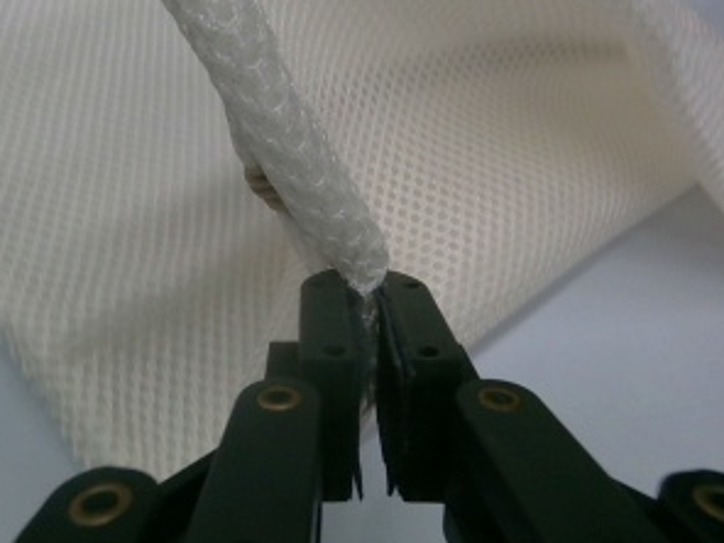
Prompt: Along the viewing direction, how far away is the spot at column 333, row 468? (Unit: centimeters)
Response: 7.8 centimeters

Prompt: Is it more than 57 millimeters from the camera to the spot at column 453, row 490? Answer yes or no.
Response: Yes

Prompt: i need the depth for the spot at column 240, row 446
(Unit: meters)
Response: 0.061 meters

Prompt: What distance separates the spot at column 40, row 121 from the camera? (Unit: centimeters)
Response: 16.7 centimeters

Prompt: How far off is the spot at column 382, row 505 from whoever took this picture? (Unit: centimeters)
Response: 15.4 centimeters

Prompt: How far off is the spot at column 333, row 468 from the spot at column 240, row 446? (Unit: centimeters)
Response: 2.1 centimeters

